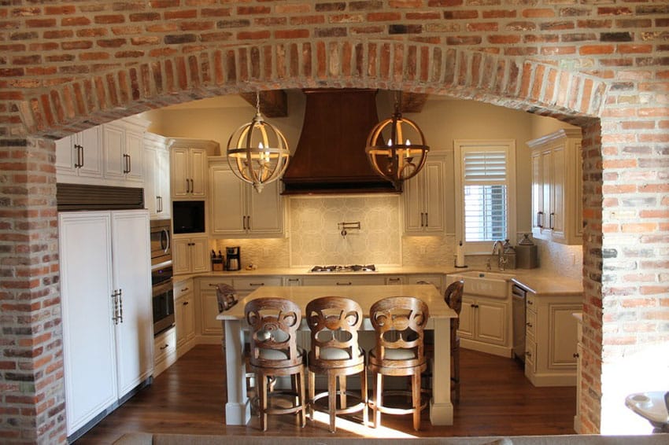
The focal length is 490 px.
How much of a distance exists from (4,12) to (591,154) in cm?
366

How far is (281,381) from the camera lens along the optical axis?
4945 millimetres

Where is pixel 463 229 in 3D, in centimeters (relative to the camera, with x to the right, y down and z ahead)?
(180, 10, 691)

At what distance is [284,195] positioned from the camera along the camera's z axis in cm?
676

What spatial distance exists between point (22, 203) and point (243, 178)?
186cm

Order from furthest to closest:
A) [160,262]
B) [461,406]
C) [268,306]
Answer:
[160,262] > [461,406] > [268,306]

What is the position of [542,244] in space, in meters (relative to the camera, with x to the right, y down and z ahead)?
(2.74, 0.30, 6.50)

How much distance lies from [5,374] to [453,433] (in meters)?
3.24

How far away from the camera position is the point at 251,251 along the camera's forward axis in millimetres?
7262

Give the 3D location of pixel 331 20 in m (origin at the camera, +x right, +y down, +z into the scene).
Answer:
(-0.02, -1.17, 2.84)

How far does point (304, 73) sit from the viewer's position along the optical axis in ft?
9.37

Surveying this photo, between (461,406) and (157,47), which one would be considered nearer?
(157,47)

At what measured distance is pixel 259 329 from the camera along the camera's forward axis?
3875 mm

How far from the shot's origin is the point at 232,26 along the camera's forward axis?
113 inches

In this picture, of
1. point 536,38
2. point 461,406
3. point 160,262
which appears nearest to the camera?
point 536,38

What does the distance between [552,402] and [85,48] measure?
471cm

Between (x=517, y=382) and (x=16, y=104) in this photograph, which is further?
(x=517, y=382)

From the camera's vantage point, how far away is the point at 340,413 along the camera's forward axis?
13.3ft

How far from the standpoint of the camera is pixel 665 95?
9.20ft

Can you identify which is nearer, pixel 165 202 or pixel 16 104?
pixel 16 104

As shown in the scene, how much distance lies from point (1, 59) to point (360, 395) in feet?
12.7

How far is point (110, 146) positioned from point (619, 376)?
14.4 feet

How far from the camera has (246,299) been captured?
4.85 meters
